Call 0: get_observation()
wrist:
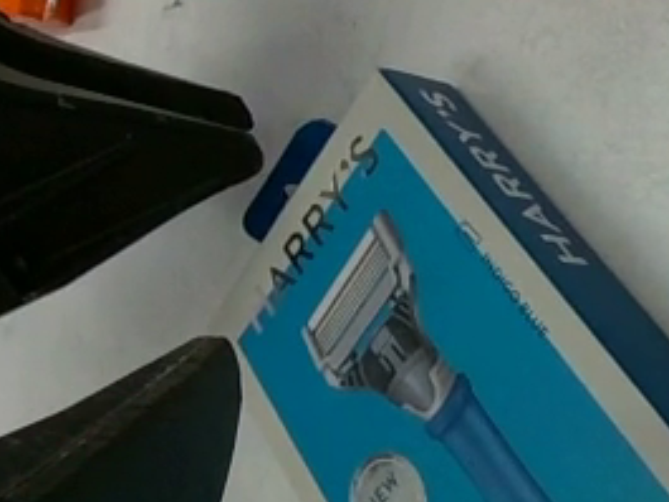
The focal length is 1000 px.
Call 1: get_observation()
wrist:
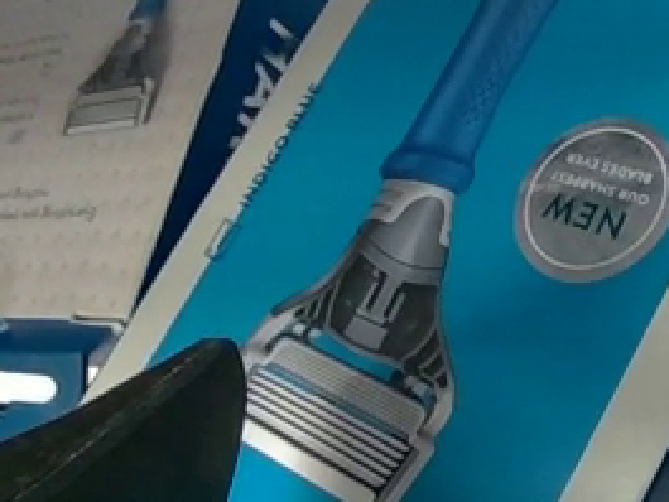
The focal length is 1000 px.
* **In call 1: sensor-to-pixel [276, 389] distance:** 171 mm.
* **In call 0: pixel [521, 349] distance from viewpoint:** 246 mm.
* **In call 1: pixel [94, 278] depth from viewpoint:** 221 mm.
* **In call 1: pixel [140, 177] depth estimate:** 225 mm.
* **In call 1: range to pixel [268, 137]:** 201 mm.
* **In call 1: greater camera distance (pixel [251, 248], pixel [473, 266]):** Pixel [251, 248].
